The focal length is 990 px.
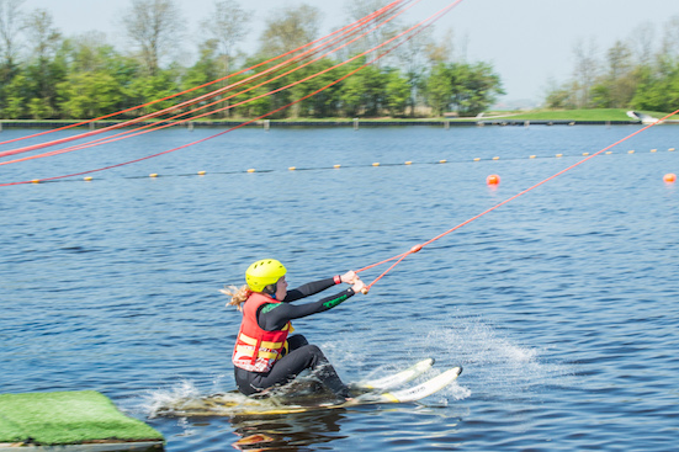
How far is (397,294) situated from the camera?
74.8 ft

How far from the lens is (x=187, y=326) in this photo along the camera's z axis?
63.7ft

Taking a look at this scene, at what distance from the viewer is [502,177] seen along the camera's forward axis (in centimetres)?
5666

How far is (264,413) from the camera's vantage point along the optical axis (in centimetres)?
1334

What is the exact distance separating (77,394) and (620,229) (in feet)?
78.3

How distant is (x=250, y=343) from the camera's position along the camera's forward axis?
1327 centimetres

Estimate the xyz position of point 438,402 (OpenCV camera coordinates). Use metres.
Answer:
(1.39, 2.49, 13.77)

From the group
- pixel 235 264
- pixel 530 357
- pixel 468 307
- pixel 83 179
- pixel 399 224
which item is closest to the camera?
pixel 530 357

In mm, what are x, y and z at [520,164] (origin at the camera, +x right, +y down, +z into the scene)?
(12097, -4101, 65827)

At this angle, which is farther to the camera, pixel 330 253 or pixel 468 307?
pixel 330 253

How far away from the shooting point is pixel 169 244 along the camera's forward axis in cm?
3138

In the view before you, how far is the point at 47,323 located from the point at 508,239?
16.0m

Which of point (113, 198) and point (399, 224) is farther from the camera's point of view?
point (113, 198)

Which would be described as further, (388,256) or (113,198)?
(113,198)

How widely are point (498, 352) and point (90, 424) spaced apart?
754 cm

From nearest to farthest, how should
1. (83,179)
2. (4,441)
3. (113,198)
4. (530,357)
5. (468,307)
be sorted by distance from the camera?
1. (4,441)
2. (530,357)
3. (468,307)
4. (113,198)
5. (83,179)

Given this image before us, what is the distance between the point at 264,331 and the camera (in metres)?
13.2

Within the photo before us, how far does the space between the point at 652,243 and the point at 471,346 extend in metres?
14.6

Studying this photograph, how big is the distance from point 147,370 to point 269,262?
399cm

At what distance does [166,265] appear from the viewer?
27.4 metres

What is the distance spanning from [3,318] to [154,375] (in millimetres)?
6131

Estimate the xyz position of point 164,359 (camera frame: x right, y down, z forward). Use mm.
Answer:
(-2956, 2257, 16771)

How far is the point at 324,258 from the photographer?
28.7 m
